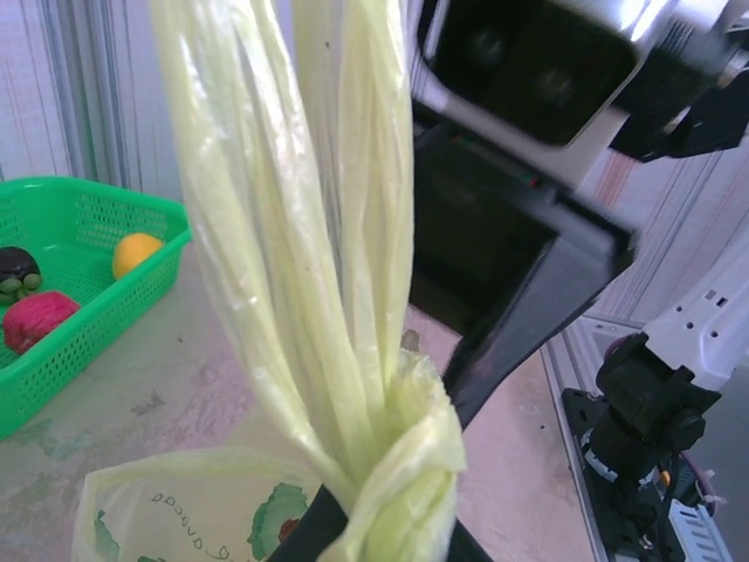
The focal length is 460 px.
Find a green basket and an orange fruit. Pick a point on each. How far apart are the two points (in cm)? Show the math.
Green basket: at (68, 221), depth: about 63.1 cm
Orange fruit: at (136, 246), depth: about 57.2 cm
Gap across the image: about 13.3 cm
Depth gap = 63.1 - 57.2 = 5.9 cm
Total distance = sqrt(gap across the image^2 + depth gap^2) = sqrt(13.3^2 + 5.9^2) = 14.5 cm
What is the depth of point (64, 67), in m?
0.642
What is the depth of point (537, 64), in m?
0.100
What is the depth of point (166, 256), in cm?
52.7
